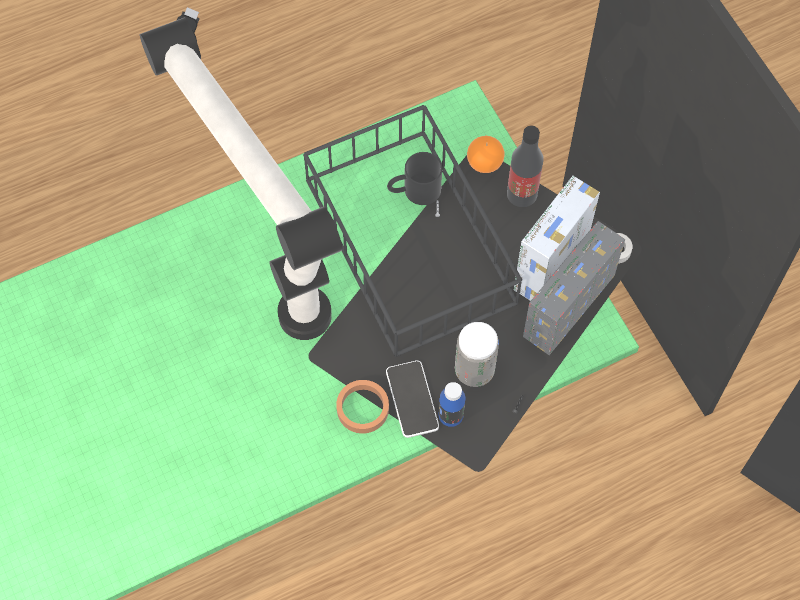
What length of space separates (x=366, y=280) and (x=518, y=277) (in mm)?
282

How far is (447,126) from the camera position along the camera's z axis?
307.3cm

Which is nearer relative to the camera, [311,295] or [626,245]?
[311,295]

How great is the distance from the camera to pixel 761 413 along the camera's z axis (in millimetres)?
3553

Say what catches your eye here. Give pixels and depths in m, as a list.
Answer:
- phone (412, 399): 2.818 m

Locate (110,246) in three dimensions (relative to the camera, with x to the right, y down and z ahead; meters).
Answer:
(-0.558, -0.103, 2.958)

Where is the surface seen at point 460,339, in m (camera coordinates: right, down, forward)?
(0.107, 0.070, 2.723)

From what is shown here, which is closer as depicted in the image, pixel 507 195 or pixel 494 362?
pixel 494 362

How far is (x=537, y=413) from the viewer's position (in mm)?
3552

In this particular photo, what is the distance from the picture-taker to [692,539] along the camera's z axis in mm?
3427

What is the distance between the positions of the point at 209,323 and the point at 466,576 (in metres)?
0.91

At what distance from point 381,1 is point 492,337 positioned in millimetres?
1576

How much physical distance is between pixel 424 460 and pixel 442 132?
826 mm

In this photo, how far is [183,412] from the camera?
2816 mm

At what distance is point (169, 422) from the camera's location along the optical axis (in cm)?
280.7

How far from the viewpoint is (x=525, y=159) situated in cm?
285.0

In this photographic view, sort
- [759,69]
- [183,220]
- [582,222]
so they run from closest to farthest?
[759,69], [582,222], [183,220]

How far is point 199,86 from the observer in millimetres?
2575
